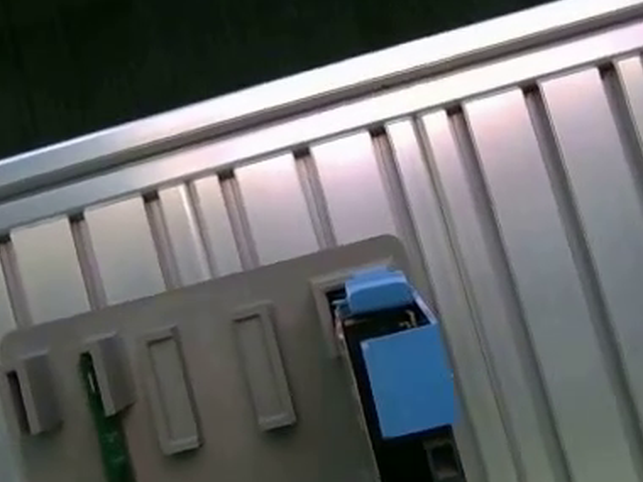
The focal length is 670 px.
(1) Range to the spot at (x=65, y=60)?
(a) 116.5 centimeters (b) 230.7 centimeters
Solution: a
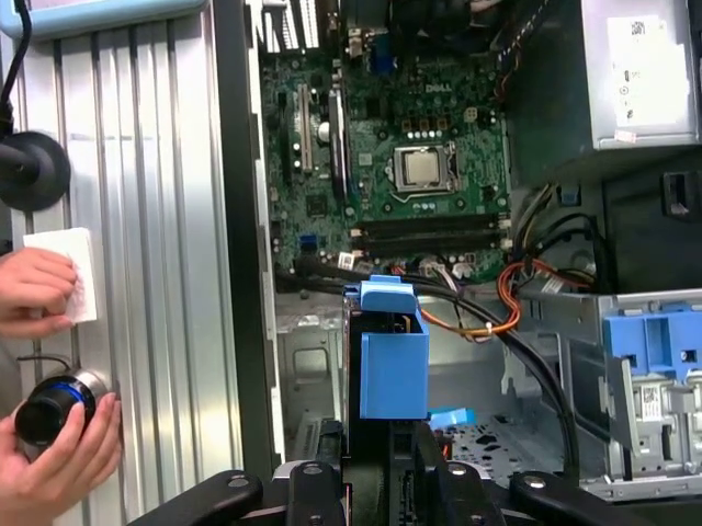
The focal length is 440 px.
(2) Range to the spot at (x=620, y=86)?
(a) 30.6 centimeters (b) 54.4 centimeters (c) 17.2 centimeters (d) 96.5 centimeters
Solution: a
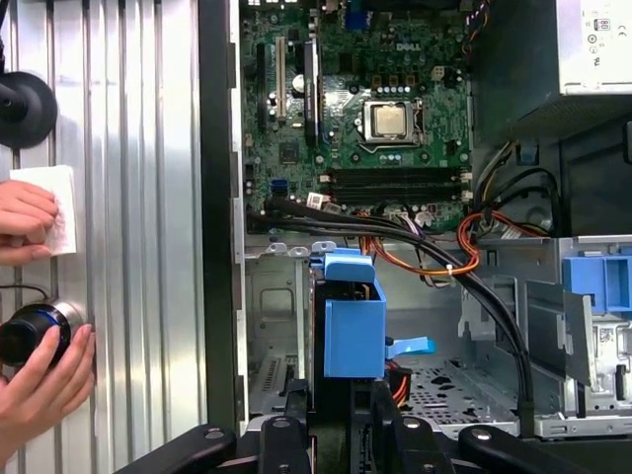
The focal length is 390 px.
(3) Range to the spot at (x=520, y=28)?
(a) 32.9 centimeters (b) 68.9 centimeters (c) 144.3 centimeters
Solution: a
